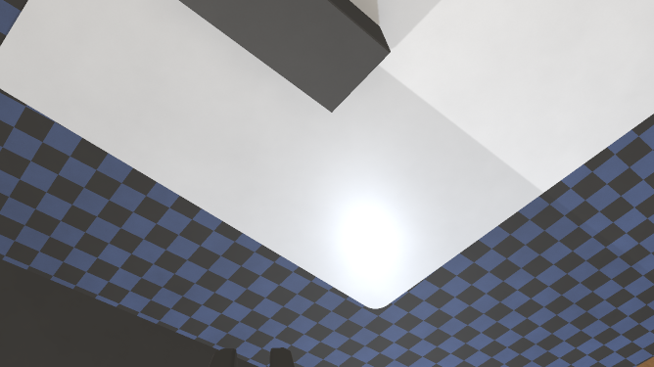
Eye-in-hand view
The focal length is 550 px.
By how much, and which way, is the point at 13,142 off to the side of the gripper (cm)? No need to be exact. Say it as you would aloud. Left twenty centimetres
How far past the fingertips, in the pointing direction, is the point at 430,151 (cm)? No need to be exact. Say it as you would aloud. Twenty-nine centimetres
Moving forward 13 centimetres along where it's aimed, does the hand stay short of the box at 277,13? (Y/N) Y
Does the point at 236,241 lie closer than 50 centimetres to the tips of the claw? (Y/N) Y
Relative to where the hand is now, is the point at 430,151 left or right? Right
